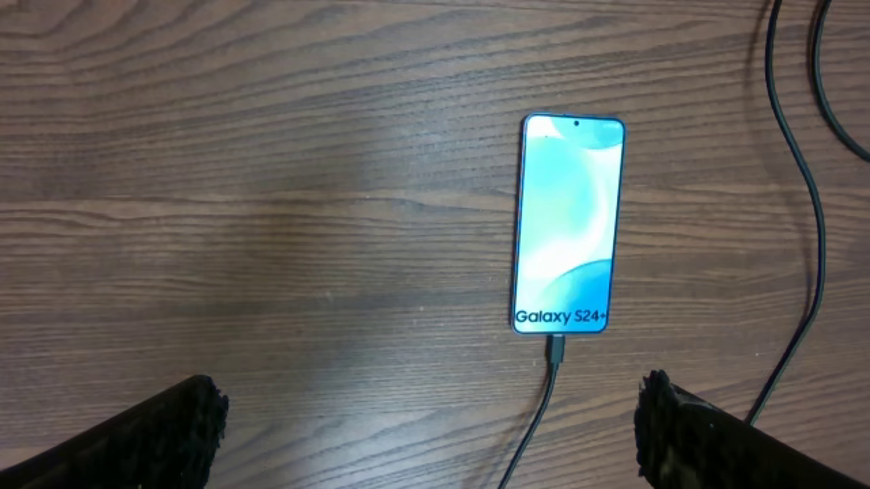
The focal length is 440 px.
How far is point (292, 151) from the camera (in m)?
0.289
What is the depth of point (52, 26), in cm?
25.8
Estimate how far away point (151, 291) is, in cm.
28.8
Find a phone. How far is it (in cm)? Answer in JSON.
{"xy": [572, 143], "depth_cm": 30.8}
